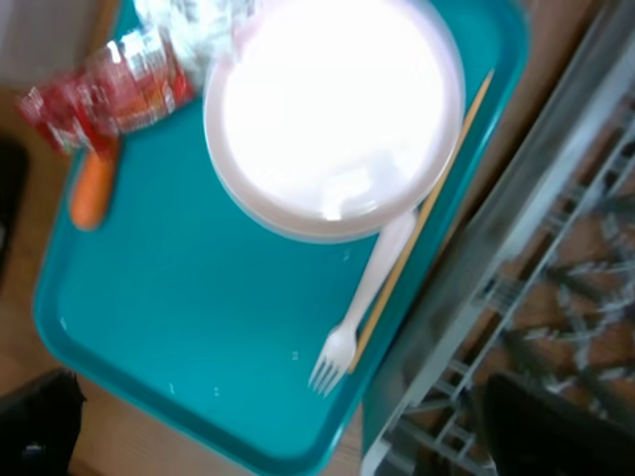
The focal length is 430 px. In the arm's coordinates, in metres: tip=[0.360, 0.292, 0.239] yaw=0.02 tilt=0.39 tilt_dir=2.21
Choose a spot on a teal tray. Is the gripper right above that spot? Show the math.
Teal tray: at (192, 304)
Spot straight below the gripper: (356, 249)
Offset right in the picture: about -0.138 m
Offset up in the picture: about -0.054 m
Picture right, in the arm's axes = (cos(yaw), sin(yaw)) = (cos(0.02), sin(0.02)) = (1.000, 0.020)
Picture up, in the arm's axes = (-sin(yaw), cos(yaw)) = (-0.020, 1.000)
Move = offset right * picture right + offset up * picture up = -0.138 * (1.000, 0.020) + (-0.054) * (-0.020, 1.000) = (-0.137, -0.057) m
Target = tip + move = (0.360, 0.292) + (-0.137, -0.057) = (0.223, 0.235) m
Distance to move = sqrt((-0.137)^2 + (-0.057)^2) = 0.148 m
Lined up (within 0.02 m)? 0.148 >= 0.02, so no
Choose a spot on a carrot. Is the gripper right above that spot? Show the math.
Carrot: at (94, 183)
Spot straight below the gripper: (356, 249)
Offset right in the picture: about -0.214 m
Offset up in the picture: about 0.049 m
Picture right, in the arm's axes = (cos(yaw), sin(yaw)) = (cos(0.02), sin(0.02)) = (1.000, 0.020)
Picture up, in the arm's axes = (-sin(yaw), cos(yaw)) = (-0.020, 1.000)
Move = offset right * picture right + offset up * picture up = -0.214 * (1.000, 0.020) + 0.049 * (-0.020, 1.000) = (-0.215, 0.045) m
Target = tip + move = (0.360, 0.292) + (-0.215, 0.045) = (0.145, 0.337) m
Distance to move = sqrt((-0.215)^2 + 0.045^2) = 0.220 m
Lined up (within 0.02 m)? 0.220 >= 0.02, so no
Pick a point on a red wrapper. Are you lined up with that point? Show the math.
Red wrapper: at (106, 99)
Spot straight below the gripper: (356, 249)
Offset right in the picture: about -0.188 m
Offset up in the picture: about 0.112 m
Picture right, in the arm's axes = (cos(yaw), sin(yaw)) = (cos(0.02), sin(0.02)) = (1.000, 0.020)
Picture up, in the arm's axes = (-sin(yaw), cos(yaw)) = (-0.020, 1.000)
Move = offset right * picture right + offset up * picture up = -0.188 * (1.000, 0.020) + 0.112 * (-0.020, 1.000) = (-0.190, 0.108) m
Target = tip + move = (0.360, 0.292) + (-0.190, 0.108) = (0.170, 0.400) m
Distance to move = sqrt((-0.190)^2 + 0.108^2) = 0.219 m
Lined up (within 0.02 m)? 0.219 >= 0.02, so no
